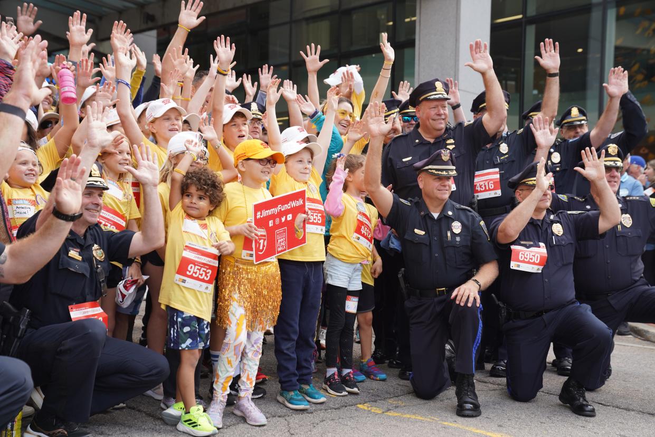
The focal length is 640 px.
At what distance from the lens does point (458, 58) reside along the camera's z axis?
10.5 meters

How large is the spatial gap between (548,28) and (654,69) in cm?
225

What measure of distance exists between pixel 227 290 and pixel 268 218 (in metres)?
0.56

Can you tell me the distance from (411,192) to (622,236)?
1847mm

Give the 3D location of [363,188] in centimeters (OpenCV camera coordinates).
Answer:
(31, -26, 553)

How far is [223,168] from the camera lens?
5031 mm

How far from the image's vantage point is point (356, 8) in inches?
571

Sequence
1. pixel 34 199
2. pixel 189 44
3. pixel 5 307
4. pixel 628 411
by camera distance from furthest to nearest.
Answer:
pixel 189 44
pixel 628 411
pixel 34 199
pixel 5 307

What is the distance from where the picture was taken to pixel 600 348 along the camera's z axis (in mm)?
4863

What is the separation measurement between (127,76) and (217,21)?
40.7ft

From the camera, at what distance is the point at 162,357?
3938 millimetres

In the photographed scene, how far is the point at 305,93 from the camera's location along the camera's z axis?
15.7 meters

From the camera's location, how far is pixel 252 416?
4.15 metres

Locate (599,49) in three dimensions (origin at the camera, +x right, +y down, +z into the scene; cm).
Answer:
(549, -340, 1288)

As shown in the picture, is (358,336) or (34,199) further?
(358,336)

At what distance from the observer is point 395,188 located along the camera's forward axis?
19.4 ft

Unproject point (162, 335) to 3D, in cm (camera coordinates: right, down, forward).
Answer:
(-114, 80, 439)

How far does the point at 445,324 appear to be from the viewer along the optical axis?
16.7ft

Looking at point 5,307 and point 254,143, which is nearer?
point 5,307

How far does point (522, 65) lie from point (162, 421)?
11347mm

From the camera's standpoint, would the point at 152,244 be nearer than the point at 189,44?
Yes

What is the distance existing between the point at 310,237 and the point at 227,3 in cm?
1065

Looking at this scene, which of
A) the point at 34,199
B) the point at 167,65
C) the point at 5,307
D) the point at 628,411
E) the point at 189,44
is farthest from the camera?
the point at 189,44
